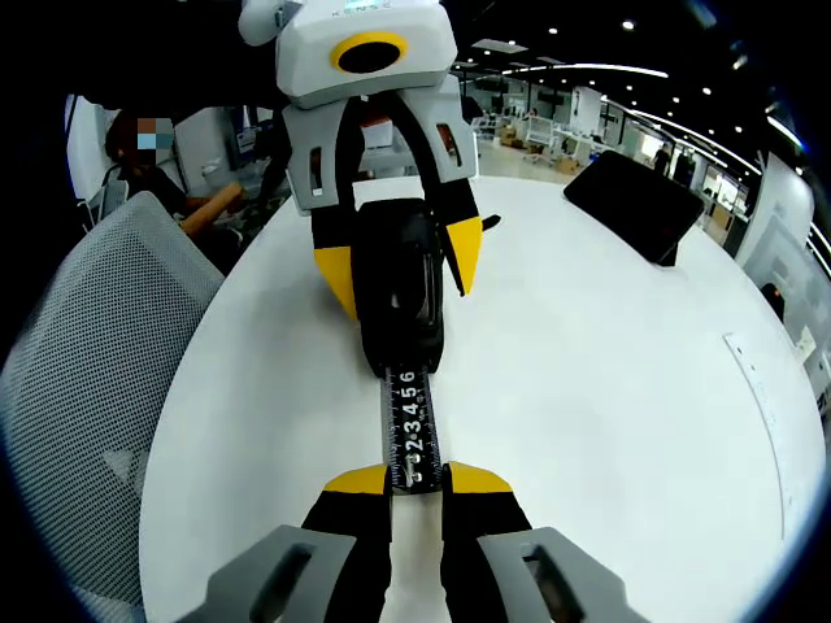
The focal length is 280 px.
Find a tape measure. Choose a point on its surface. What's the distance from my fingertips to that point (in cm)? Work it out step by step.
Where the fingertips would meet: pixel (426, 453), depth ≈ 12.5 cm
Tape measure: pixel (413, 460), depth ≈ 11.7 cm
Forward = object depth - fingertip depth = 11.7 - 12.5 = -0.8 cm
Right of the fingertips ≈ -0.6 cm
Down from the fingertips ≈ -0.1 cm
Distance = sqrt(forward^2 + right^2 + down^2) = sqrt((-0.8)^2 + (-0.6)^2 + (-0.1)^2) = 1.0 cm
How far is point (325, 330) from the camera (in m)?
0.202
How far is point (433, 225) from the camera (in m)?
0.142
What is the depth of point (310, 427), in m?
0.146
